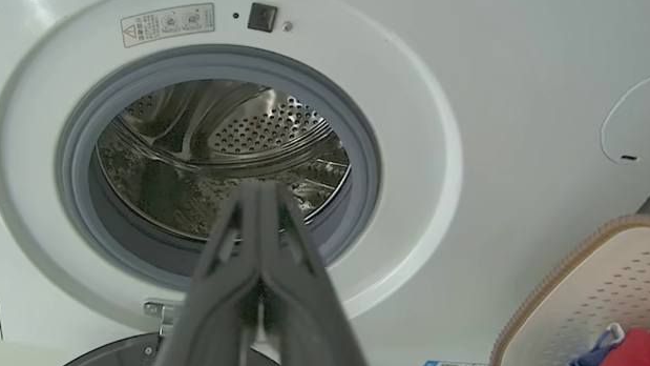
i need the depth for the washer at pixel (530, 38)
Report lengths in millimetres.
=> It's about 462 millimetres away.
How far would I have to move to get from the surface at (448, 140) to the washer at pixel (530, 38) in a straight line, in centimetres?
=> ~11.8 centimetres
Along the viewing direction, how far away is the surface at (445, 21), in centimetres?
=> It's roughly 44.0 centimetres from the lens.
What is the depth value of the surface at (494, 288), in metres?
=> 0.681 metres or so.
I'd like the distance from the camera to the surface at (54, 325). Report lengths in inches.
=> The depth is 24.9 inches.
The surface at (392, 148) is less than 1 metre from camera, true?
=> yep
